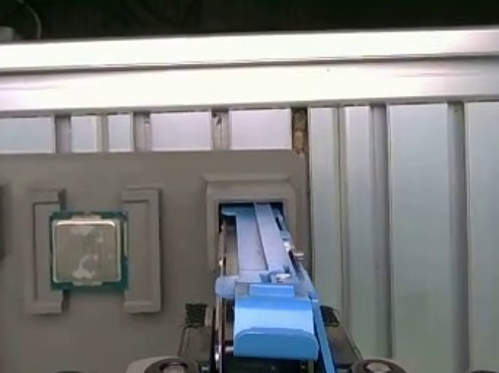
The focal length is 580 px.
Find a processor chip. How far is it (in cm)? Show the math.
Pixel: (89, 245)
Edge pixels: (89, 214), (89, 287)
Apparent size = 287 - 214 = 73 px
Real size ~ 3.5 cm
Distance from the camera = focal length * real size / apparent size = 580 * 3.5 / 73 = 27.8 cm
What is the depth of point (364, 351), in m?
0.296
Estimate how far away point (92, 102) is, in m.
0.292
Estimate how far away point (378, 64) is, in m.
0.293
